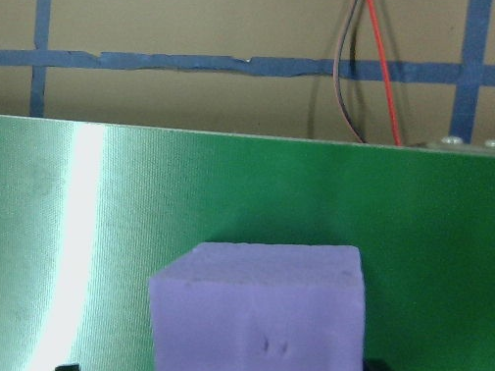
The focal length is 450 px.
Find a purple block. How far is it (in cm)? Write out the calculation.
Position in the image: (258, 324)
Edges: (154, 343), (362, 343)
Size in the image = 362 - 154 = 208 px
Physical size ≈ 6.1 cm
Depth = focal length · physical size / size in the image = 450 · 6.1 / 208 = 13.2 cm
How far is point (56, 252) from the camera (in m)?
0.206
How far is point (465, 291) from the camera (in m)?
0.162
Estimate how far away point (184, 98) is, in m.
0.257
